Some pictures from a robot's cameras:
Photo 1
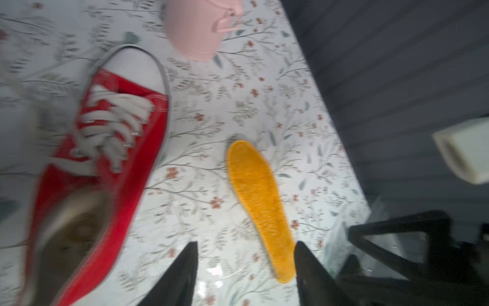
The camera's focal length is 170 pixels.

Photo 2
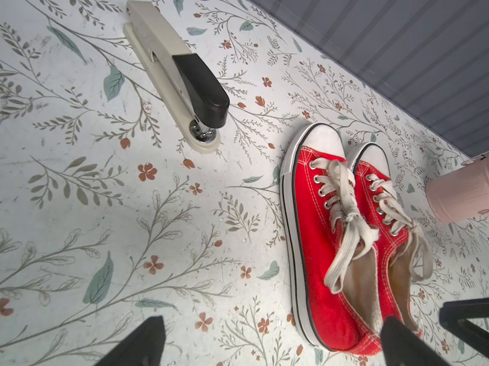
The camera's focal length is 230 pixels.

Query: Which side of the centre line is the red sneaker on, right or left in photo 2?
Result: right
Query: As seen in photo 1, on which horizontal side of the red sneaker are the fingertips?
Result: right
